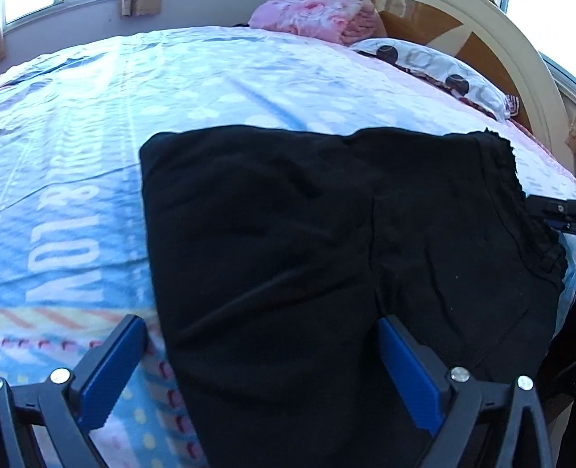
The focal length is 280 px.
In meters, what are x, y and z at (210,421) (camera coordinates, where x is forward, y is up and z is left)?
(0.075, -0.065, 0.025)

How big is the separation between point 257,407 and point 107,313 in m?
0.08

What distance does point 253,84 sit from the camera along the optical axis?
0.32 metres

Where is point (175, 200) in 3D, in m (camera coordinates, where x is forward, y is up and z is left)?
(0.120, 0.016, 0.052)

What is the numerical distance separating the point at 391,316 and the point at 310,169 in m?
0.07

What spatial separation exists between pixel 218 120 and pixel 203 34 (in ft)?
2.71

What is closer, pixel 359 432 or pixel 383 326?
pixel 359 432

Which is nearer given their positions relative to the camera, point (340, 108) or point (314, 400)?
point (314, 400)

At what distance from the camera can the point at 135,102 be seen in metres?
0.25

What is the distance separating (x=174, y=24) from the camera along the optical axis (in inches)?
59.24

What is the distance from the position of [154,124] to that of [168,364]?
0.21 m

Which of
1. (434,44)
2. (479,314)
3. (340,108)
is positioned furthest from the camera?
(434,44)

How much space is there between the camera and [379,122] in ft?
0.96

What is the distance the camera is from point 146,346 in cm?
9.6

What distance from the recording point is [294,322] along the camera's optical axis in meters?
0.10

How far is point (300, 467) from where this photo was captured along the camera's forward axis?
2.74 inches

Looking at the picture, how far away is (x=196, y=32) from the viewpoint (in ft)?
2.66

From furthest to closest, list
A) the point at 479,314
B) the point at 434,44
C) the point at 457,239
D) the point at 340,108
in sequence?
the point at 434,44
the point at 340,108
the point at 457,239
the point at 479,314

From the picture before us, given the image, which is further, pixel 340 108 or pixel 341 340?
pixel 340 108

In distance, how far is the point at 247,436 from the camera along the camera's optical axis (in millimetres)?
74

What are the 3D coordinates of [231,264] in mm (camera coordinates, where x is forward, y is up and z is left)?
(106, -12, 23)

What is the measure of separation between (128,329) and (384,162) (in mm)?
155

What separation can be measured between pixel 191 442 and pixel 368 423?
0.225ft
